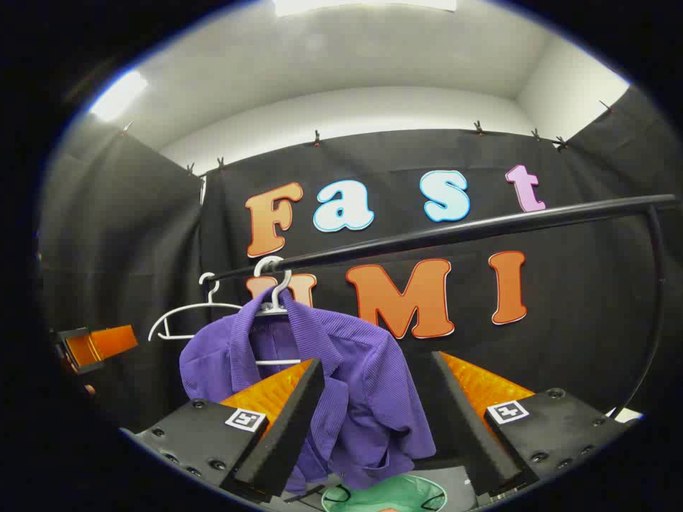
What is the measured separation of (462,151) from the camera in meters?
0.836

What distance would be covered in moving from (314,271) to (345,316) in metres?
0.480

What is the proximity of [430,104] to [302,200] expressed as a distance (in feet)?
3.661

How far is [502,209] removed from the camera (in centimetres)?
73.6

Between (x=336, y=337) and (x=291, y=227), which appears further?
(x=291, y=227)

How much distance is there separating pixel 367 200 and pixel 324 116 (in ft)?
2.705

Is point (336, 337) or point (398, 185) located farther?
point (398, 185)

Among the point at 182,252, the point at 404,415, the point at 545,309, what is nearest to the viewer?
the point at 404,415

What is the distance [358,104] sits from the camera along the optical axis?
3.724 ft

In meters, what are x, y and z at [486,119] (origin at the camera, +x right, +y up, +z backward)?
(0.896, 1.039, -0.995)

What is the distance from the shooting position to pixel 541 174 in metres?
0.720

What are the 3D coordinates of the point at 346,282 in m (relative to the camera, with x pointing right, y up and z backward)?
(0.015, -0.106, -0.790)

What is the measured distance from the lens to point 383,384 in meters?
0.312

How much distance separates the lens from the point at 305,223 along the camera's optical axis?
0.872m

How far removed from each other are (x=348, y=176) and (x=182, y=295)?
91.5cm

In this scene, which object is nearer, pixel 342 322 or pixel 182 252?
pixel 342 322

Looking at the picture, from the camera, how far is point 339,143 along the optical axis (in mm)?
944

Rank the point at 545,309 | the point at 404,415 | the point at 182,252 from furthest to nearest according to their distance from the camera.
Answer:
the point at 182,252 → the point at 545,309 → the point at 404,415

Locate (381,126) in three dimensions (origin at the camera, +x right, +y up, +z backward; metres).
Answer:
(0.178, 0.742, -0.957)

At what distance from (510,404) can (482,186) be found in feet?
3.205

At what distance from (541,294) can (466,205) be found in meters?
0.522

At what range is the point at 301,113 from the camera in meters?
1.173

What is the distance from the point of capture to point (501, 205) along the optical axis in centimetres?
74.1
